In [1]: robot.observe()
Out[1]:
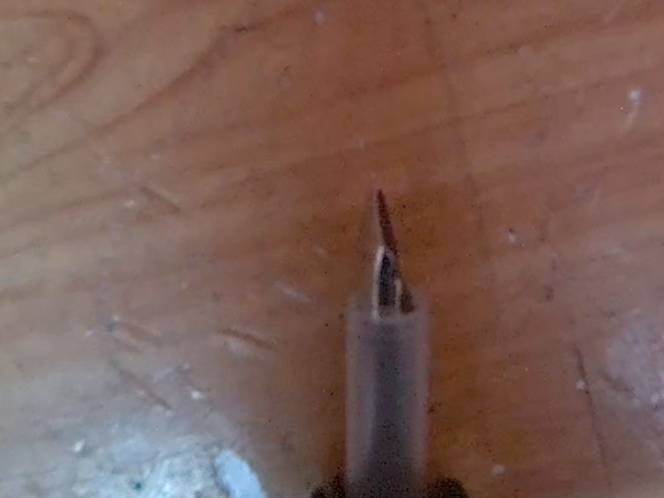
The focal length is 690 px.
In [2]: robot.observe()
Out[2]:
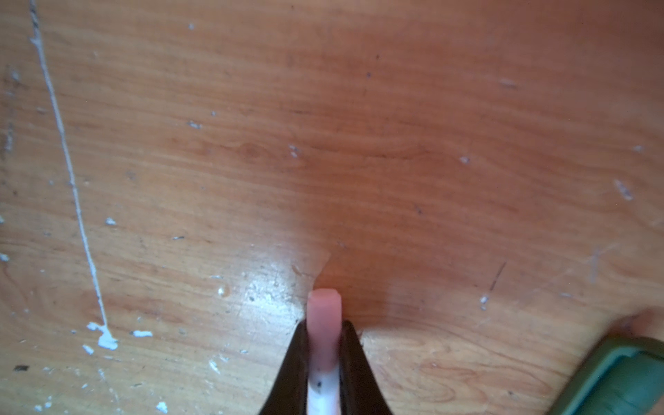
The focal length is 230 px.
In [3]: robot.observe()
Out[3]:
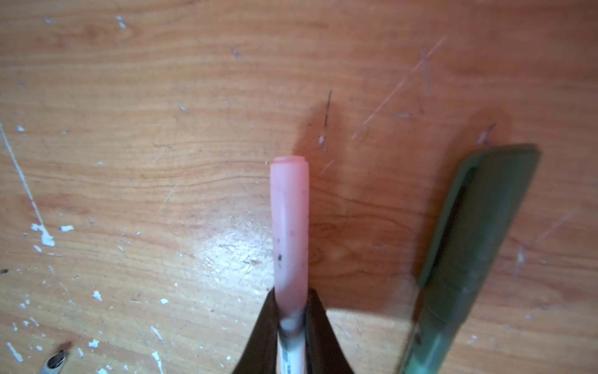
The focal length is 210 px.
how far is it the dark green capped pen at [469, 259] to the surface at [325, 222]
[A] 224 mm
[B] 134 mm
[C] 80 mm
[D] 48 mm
D
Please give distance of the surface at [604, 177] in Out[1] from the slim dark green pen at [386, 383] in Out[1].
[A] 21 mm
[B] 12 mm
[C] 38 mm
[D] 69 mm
C
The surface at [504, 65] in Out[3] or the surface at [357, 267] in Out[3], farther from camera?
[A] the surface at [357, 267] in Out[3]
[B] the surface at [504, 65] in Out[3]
A
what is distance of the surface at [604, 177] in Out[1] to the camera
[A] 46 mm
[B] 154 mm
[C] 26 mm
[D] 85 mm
D
